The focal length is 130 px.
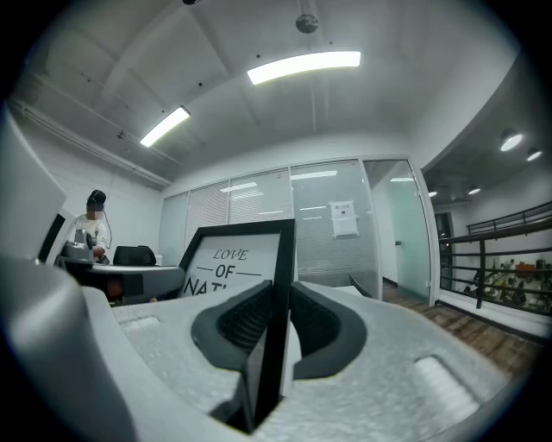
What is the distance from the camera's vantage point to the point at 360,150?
1917mm

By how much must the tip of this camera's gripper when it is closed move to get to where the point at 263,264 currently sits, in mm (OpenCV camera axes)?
(-8, -5, 23)

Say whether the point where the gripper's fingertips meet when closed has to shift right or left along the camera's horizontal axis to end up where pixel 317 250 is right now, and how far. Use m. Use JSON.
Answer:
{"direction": "right", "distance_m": 0.574}

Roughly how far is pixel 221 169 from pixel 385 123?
3577 millimetres

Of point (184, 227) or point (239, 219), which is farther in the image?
point (184, 227)

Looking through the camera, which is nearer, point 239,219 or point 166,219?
point 239,219

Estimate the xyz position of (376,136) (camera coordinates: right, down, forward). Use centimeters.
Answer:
(182.0, -150.9, 186.8)

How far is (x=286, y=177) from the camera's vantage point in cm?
215.0

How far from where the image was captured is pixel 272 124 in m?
2.452

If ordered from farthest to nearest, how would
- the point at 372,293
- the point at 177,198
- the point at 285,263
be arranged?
1. the point at 177,198
2. the point at 372,293
3. the point at 285,263

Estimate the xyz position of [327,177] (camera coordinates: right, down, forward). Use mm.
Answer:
(782, -650, 1980)

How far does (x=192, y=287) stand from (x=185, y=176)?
3.811 metres

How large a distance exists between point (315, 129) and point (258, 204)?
1773 millimetres

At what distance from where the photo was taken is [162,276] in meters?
0.109

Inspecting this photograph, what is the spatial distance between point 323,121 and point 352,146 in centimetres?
80.5

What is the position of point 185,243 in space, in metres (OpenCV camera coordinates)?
(-2.058, 0.552, 2.503)

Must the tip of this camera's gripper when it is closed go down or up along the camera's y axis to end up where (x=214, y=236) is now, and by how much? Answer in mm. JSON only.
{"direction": "up", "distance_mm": 27}

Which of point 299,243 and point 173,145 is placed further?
point 173,145

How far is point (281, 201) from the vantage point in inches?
82.38

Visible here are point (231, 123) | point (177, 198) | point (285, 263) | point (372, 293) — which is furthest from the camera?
point (177, 198)

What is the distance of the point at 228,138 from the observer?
2715 mm

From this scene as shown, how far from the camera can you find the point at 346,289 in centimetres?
102.9

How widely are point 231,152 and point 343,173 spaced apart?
2.293 m

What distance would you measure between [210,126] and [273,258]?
11.563 feet

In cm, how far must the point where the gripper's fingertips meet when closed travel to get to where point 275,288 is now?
1.3

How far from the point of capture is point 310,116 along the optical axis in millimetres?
2258

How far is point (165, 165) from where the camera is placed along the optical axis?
3138mm
